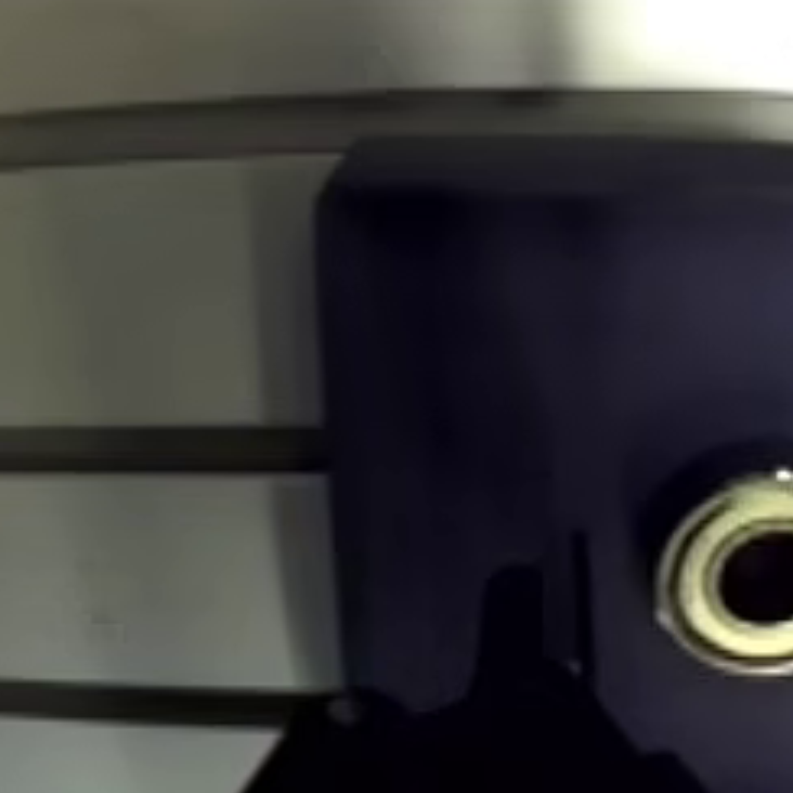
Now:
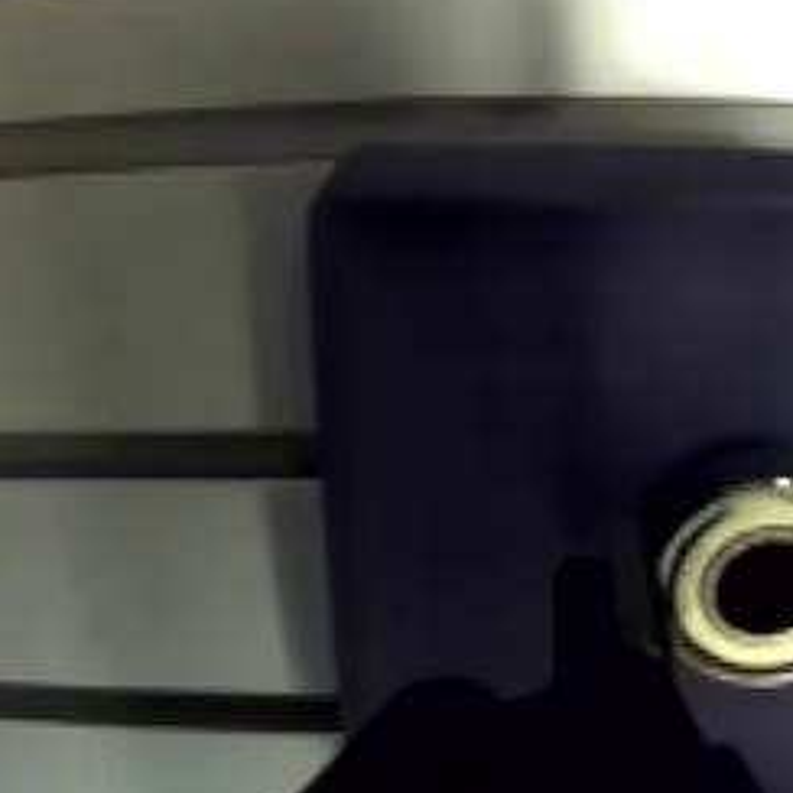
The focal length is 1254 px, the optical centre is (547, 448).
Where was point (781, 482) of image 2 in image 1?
[783, 475]
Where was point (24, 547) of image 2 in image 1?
[27, 542]
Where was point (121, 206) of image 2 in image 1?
[126, 198]
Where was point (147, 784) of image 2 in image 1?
[151, 781]
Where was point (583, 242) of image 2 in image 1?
[592, 234]
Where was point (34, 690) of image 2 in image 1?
[36, 686]
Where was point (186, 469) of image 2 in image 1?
[191, 464]
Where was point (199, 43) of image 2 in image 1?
[205, 34]
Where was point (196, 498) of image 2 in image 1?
[201, 493]
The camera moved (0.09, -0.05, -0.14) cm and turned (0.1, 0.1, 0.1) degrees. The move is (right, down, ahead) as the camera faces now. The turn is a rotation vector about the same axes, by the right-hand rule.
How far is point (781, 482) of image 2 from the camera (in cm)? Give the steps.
Same point in image 1: (783, 475)
Lens distortion: small
Without the rotation = (783, 475) rotated by (-0.1, -0.1, -0.1) degrees = (781, 477)
Shift in y = 477 − 482 = -5 px, too small to triangulate
Depth ≈ 17.5 cm
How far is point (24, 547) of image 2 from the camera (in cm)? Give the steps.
Same point in image 1: (27, 542)
Lens distortion: too large to triangulate
Depth ≈ 19.6 cm
